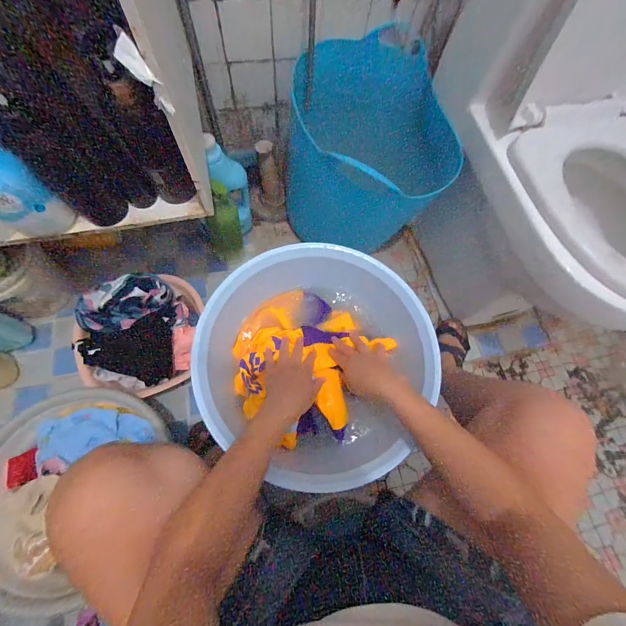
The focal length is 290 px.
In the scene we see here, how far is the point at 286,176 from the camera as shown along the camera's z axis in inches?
34.27

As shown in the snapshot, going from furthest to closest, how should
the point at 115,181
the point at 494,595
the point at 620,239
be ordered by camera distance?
the point at 620,239
the point at 115,181
the point at 494,595

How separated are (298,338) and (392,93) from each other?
0.71 m

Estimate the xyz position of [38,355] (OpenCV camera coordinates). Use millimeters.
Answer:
(-719, 111, 754)

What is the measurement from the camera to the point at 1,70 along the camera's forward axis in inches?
13.45

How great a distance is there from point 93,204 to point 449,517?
2.308 feet

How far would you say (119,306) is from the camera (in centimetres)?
59.8

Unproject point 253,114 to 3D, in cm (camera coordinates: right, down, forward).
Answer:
(-16.4, -55.2, 79.9)

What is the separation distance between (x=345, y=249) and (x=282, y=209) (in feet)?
1.49

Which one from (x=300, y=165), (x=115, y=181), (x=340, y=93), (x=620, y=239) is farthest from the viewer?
(x=300, y=165)

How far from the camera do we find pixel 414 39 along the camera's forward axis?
68.8cm

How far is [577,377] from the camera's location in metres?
0.83

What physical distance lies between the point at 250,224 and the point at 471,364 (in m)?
0.79

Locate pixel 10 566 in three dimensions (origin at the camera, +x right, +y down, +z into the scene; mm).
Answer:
(-544, 456, 517)

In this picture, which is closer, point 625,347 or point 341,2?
point 341,2

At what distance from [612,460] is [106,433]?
125.1 centimetres

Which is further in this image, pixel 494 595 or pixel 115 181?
pixel 115 181

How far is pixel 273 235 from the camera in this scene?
0.94m

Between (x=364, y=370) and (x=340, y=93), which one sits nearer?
(x=364, y=370)

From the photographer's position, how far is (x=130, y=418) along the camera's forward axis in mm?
632

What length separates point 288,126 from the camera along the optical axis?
32.41 inches

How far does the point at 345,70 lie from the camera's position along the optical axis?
2.383 ft

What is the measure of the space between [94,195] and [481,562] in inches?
29.03
